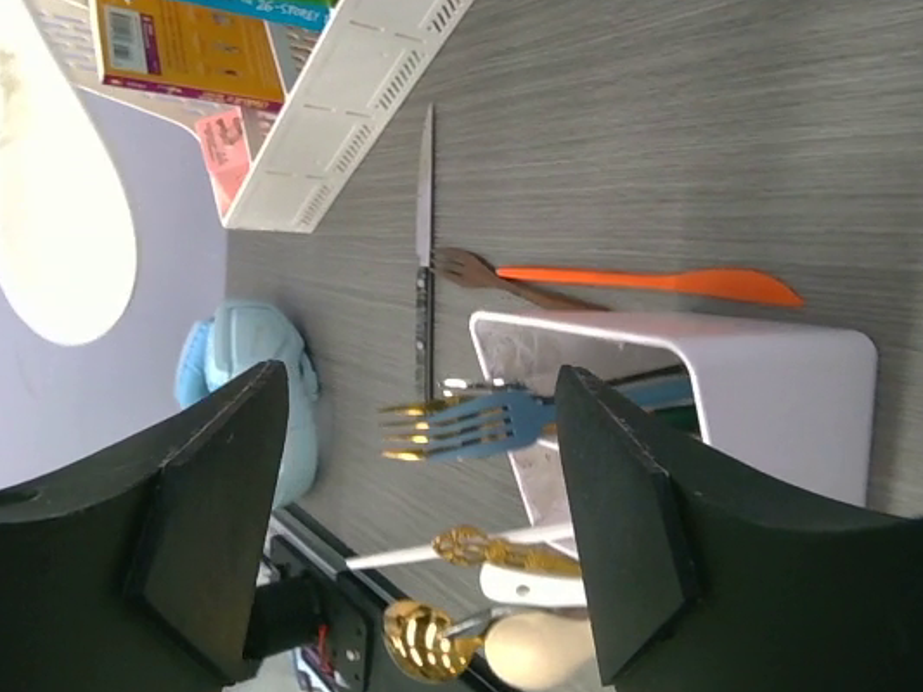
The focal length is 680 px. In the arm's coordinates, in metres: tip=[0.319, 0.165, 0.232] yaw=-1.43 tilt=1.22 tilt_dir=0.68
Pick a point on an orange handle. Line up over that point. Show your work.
Orange handle: pixel (728, 282)
Where the gripper would land: (844, 359)
Gap right in the picture ~ -0.048 m
Gap up in the picture ~ 0.034 m
Picture right, in the arm's axes = (cos(yaw), sin(yaw)) = (cos(-1.43), sin(-1.43)) = (0.140, -0.990)
Picture up, in the arm's axes = (-sin(yaw), cos(yaw)) = (0.990, 0.140)
Move = gap right * picture right + gap up * picture up = -0.048 * (0.140, -0.990) + 0.034 * (0.990, 0.140) = (0.027, 0.052) m
Goal = tip + move = (0.319, 0.165) + (0.027, 0.052) = (0.346, 0.217) m
Length of the move = sqrt(0.027**2 + 0.052**2) = 0.059 m
Lined up already (within 0.02 m)? 0.059 >= 0.02, so no
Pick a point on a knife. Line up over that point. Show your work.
Knife: pixel (423, 224)
Where the gripper would land: (844, 359)
Gap right in the picture ~ -0.287 m
Gap up in the picture ~ 0.091 m
Picture right, in the arm's axes = (cos(yaw), sin(yaw)) = (cos(-1.43), sin(-1.43)) = (0.140, -0.990)
Picture up, in the arm's axes = (-sin(yaw), cos(yaw)) = (0.990, 0.140)
Move = gap right * picture right + gap up * picture up = -0.287 * (0.140, -0.990) + 0.091 * (0.990, 0.140) = (0.050, 0.297) m
Goal = tip + move = (0.319, 0.165) + (0.050, 0.297) = (0.369, 0.462) m
Length of the move = sqrt(0.050**2 + 0.297**2) = 0.301 m
Lined up already (within 0.02 m)? 0.301 >= 0.02, so no
